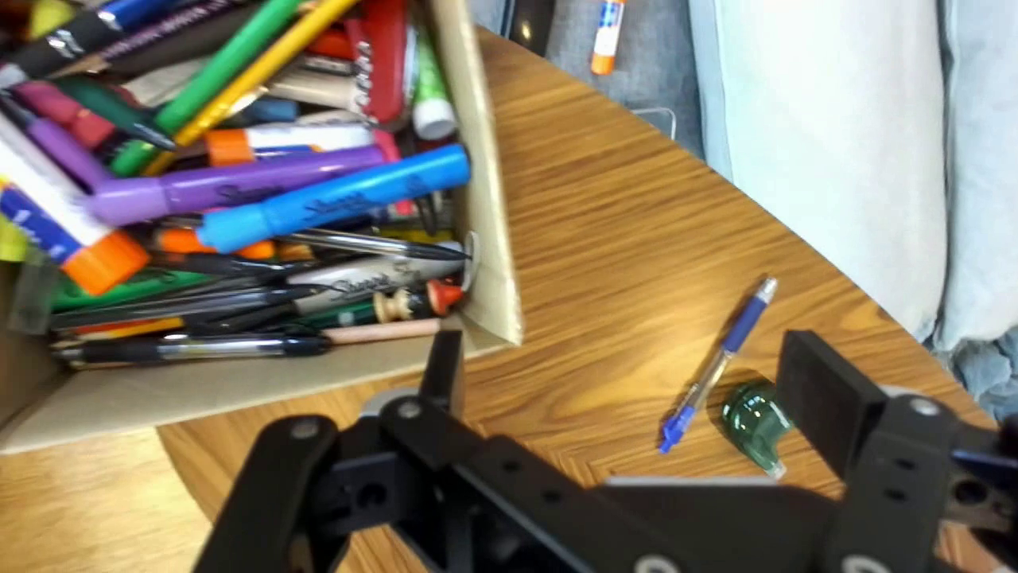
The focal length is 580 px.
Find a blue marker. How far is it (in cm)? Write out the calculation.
Pixel: (343, 195)
Opposite edges: (197, 239), (468, 162)
Size in the image = √((468 - 197)² + (239 - 162)²) = 282 px
Real size ≈ 12.2 cm
Depth = focal length × real size / size in the image = 580 × 12.2 / 282 = 25.1 cm
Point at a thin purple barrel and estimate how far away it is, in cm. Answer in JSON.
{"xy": [68, 150], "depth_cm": 24.0}
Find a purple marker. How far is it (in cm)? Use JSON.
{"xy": [231, 182], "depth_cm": 25.0}
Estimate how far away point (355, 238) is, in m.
0.274
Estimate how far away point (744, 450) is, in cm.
40.6
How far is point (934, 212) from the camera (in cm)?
78.0
